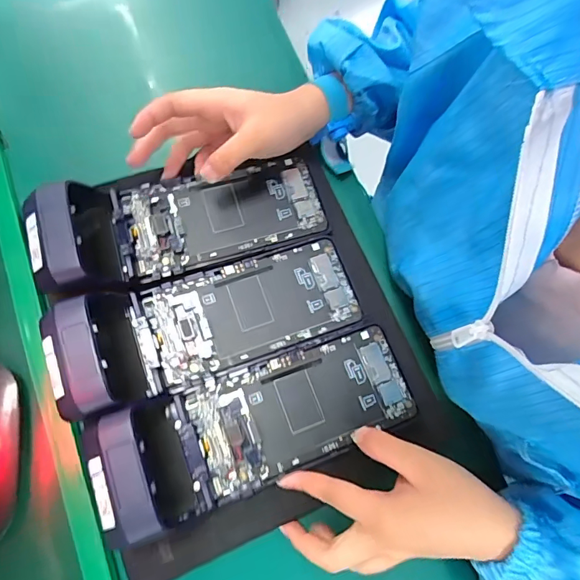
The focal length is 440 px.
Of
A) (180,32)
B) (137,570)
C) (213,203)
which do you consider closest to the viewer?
(137,570)

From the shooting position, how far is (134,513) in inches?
10.29

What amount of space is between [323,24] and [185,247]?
8.58 inches

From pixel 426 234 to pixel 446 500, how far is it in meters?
0.165

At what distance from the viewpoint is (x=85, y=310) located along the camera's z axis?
0.963ft

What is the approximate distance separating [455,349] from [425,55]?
0.559ft

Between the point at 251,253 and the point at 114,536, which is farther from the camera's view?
the point at 251,253

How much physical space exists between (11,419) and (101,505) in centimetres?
10.0

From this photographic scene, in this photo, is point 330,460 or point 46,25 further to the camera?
point 46,25

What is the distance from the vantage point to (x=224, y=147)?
320 millimetres

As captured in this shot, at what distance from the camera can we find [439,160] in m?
0.260

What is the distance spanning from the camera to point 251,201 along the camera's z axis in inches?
14.37

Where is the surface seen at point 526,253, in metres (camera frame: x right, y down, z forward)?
(0.109, -0.017, 0.204)

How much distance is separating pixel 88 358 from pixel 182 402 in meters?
0.071

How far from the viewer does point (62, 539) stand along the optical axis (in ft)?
0.964

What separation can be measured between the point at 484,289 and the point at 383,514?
149mm

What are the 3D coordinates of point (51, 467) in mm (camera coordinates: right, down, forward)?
(-165, 123, 306)

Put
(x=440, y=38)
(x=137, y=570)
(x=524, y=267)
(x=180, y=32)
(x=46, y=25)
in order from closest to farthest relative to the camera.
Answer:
(x=524, y=267)
(x=440, y=38)
(x=137, y=570)
(x=46, y=25)
(x=180, y=32)

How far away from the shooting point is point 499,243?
0.234 m

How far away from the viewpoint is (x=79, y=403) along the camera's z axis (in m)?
0.280

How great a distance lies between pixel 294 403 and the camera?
320 mm

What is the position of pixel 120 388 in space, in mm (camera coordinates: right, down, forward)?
(-124, 71, 322)
